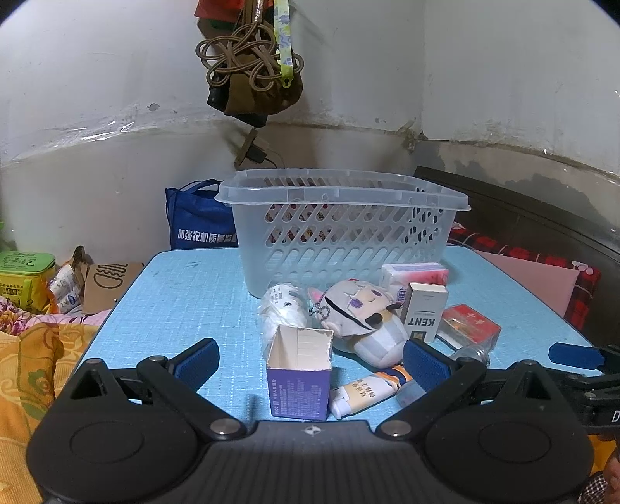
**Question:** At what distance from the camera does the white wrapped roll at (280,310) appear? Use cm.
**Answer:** About 23.6cm from the camera.

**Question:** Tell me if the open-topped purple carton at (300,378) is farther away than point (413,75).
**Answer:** no

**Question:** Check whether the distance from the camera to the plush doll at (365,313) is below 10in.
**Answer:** yes

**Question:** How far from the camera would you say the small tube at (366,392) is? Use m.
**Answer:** Somewhere near 0.195m.

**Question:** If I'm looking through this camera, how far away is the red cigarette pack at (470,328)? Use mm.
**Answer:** The depth is 247mm.

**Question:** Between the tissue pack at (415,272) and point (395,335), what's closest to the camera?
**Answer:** Closer: point (395,335)

